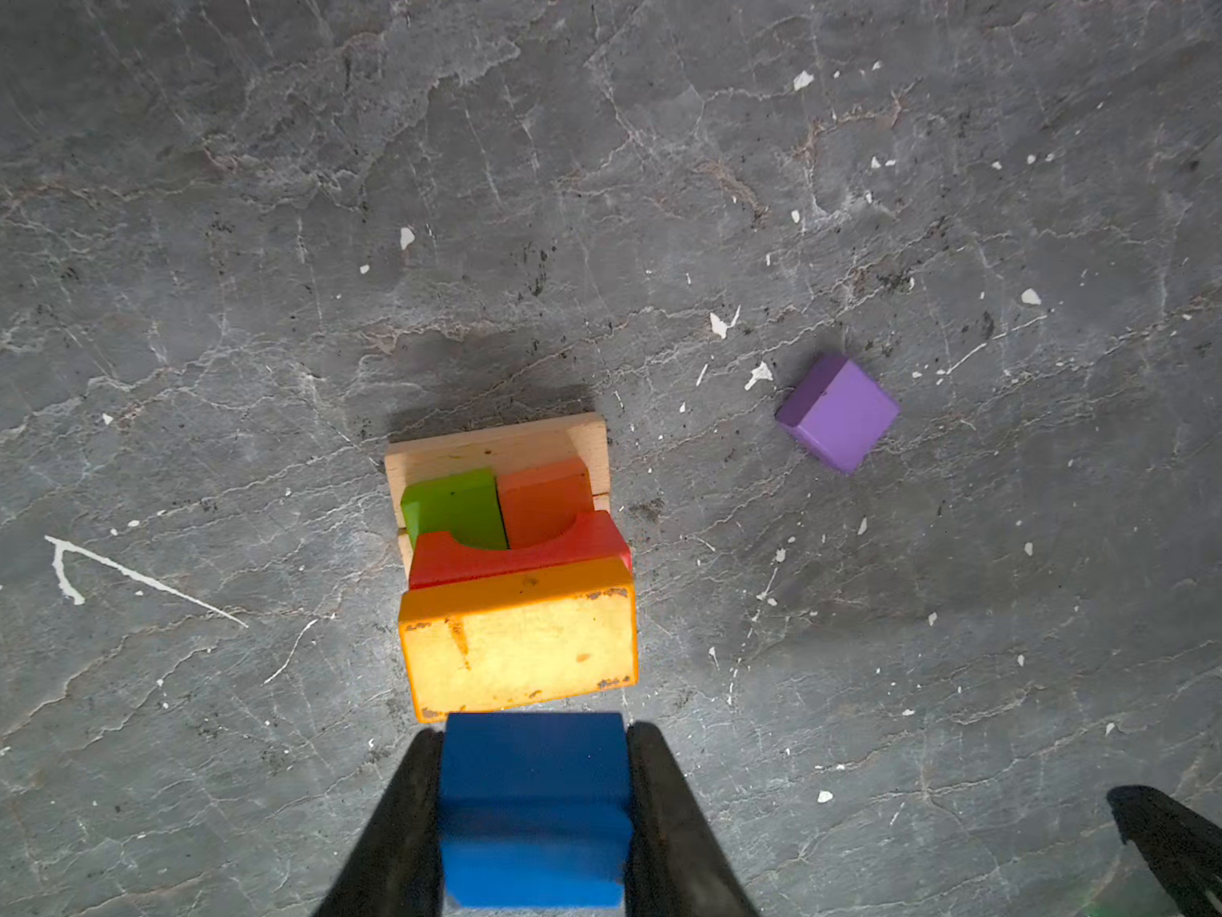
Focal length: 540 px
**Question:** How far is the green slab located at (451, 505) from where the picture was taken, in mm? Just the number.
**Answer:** 168

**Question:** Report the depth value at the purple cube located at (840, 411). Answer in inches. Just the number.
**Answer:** 7.6

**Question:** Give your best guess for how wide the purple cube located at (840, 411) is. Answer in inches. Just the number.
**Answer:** 1.3

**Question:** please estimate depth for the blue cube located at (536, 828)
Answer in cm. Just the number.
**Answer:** 8.1

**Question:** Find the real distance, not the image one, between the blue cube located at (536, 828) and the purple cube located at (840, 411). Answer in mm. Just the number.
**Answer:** 169

